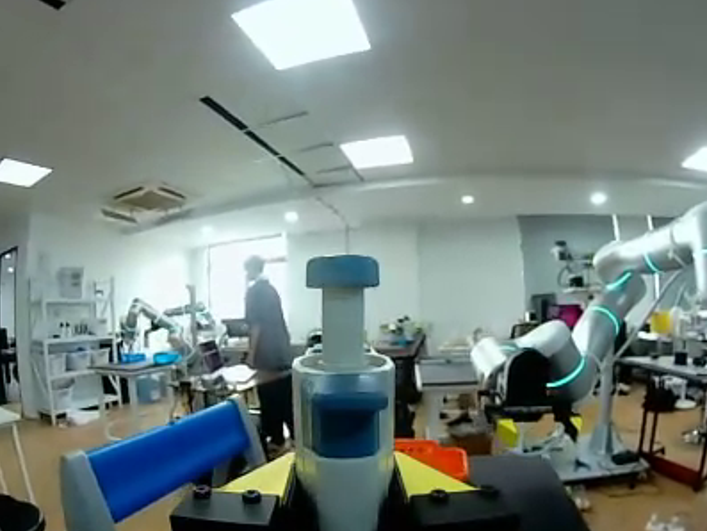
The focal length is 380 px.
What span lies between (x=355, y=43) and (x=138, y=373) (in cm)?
290.8

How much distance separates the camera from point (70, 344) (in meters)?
3.648

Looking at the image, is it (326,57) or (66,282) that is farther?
(66,282)

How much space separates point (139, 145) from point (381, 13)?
222.7cm

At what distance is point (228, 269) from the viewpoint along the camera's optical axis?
620.6 centimetres

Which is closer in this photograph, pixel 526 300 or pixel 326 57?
pixel 326 57

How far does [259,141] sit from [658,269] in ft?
9.961

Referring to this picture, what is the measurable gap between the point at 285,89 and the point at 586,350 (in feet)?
7.778

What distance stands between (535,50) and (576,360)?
2071mm

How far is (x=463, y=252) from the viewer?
17.591ft

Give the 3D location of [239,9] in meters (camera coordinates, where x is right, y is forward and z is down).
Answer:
(-0.538, 1.499, -1.291)

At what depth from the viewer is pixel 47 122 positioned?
1.975 m

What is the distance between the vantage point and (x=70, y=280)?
3755mm

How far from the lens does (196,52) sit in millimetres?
1808

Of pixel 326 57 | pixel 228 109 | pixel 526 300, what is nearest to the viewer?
pixel 326 57

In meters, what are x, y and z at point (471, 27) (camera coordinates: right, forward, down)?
(0.654, 1.746, -1.356)

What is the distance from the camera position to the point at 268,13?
1.539 meters

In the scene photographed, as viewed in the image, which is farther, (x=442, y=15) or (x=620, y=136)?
(x=620, y=136)

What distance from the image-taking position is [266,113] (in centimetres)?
263.9

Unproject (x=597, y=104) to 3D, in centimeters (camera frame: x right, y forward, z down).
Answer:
(189.2, 232.2, -133.3)

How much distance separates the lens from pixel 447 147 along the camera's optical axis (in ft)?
11.096

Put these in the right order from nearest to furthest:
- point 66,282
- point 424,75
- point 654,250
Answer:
point 654,250 → point 424,75 → point 66,282

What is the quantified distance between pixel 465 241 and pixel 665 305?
3432 mm
